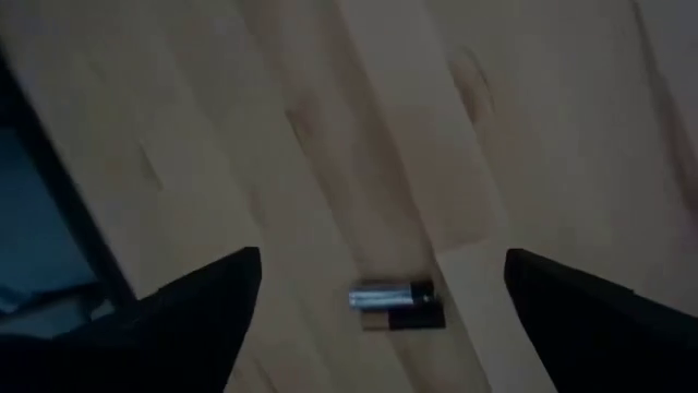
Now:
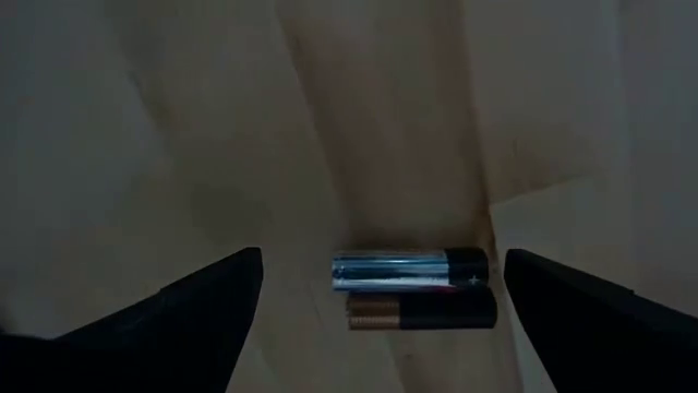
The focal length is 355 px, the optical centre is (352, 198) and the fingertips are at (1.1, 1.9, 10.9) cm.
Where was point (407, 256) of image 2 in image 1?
[390, 286]
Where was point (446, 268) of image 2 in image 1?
[410, 291]
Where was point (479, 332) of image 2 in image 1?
[444, 333]
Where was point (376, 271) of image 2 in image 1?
[373, 296]
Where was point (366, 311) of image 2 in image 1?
[371, 320]
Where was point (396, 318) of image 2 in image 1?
[387, 323]
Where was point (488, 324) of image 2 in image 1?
[441, 325]
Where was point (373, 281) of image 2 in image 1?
[372, 301]
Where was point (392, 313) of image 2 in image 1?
[384, 321]
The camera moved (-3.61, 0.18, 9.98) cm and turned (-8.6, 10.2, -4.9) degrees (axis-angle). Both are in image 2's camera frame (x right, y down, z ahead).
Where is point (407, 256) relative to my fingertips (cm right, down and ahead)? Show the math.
In image 1: (390, 286)
Lens distortion: small
Corrected for the turn = (390, 286) rotated by (8.6, -10.2, 4.9) degrees = (321, 231)
Disparity in x = 321 - 407 = -86 px
Pixels from centre = 321 - 352 = -31 px
Depth = (focal length × move right - pixels from centre × move ahead) / disparity = (355 × (-3.61) - (-31) × 9.98) / (-86) = (-1281.55 - (-309.38)) / (-86) = -972.17 / (-86) = 11.3 cm
Right of the camera = (x - centre x) × depth / focal length = (407 - 352) × 11.3 / 355 = 1.8 cm
Down from the camera = (y - centre y) × depth / focal length = (256 - 198) × 11.3 / 355 = 1.8 cm
Offset = (right, down, depth) - fingertips = (1.8, 1.8, 11.3) - (1.1, 1.9, 10.9) = (0.7, -0.1, 0.4) cm
Between the fingers? yes
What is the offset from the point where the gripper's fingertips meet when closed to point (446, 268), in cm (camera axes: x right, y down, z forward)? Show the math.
In image 1: (410, 291)
Lens distortion: small
Corrected for the turn = (410, 291) rotated by (8.6, -10.2, 4.9) degrees = (340, 237)
Disparity in x = 340 - 446 = -106 px
Pixels from centre = 340 - 352 = -12 px
Depth = (focal length × move right - pixels from centre × move ahead) / disparity = (355 × (-3.61) - (-12) × 9.98) / (-106) = (-1281.55 - (-119.76)) / (-106) = -1161.79 / (-106) = 11.0 cm
Right of the camera = (x - centre x) × depth / focal length = (446 - 352) × 11.0 / 355 = 2.9 cm
Down from the camera = (y - centre y) × depth / focal length = (268 - 198) × 11.0 / 355 = 2.2 cm
Offset = (right, down, depth) - fingertips = (2.9, 2.2, 11.0) - (1.1, 1.9, 10.9) = (1.8, 0.3, 0.1) cm
Between the fingers? yes
